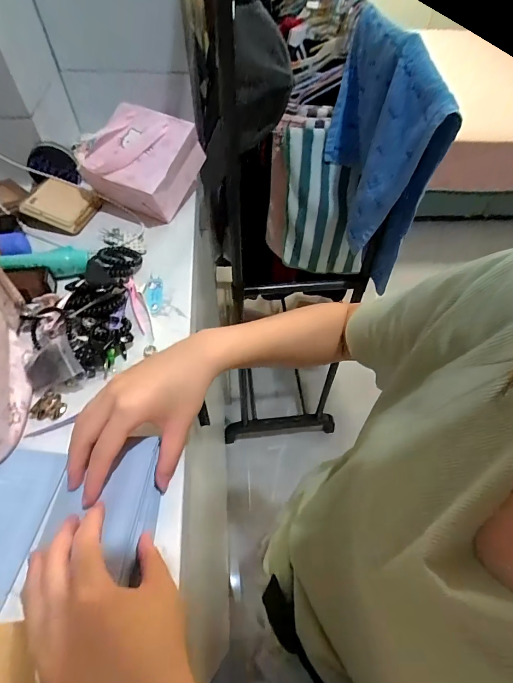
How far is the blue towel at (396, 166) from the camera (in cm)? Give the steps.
Edges: (365, 4), (382, 294)
Physical size ≈ 54.0 cm
Size in the image = sqrt((382 - 365)^2 + (294 - 4)^2) = 290 px
Focal length ≈ 370 px
Distance from the camera = focal length * physical size / size in the image = 370 * 54.0 / 290 = 68.9 cm
